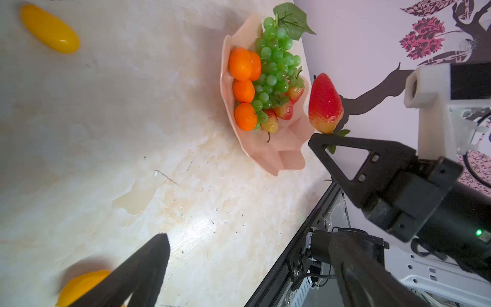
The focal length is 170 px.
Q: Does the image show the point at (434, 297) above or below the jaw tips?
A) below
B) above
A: A
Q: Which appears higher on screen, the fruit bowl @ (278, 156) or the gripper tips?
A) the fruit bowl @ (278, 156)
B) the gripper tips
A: A
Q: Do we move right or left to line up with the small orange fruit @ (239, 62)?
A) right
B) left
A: B
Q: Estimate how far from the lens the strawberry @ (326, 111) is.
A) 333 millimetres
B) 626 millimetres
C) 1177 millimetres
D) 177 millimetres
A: D
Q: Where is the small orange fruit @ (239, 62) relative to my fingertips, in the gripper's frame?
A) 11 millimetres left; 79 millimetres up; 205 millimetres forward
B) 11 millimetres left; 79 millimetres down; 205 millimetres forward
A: A
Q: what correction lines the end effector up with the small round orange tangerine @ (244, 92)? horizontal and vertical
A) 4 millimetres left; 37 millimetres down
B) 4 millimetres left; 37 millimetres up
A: B
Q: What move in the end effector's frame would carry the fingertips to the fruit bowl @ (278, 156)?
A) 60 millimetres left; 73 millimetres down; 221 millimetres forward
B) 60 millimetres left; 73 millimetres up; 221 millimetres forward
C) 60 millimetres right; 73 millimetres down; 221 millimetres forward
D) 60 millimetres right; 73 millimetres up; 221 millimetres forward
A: C
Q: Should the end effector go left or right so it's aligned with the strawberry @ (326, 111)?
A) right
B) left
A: A
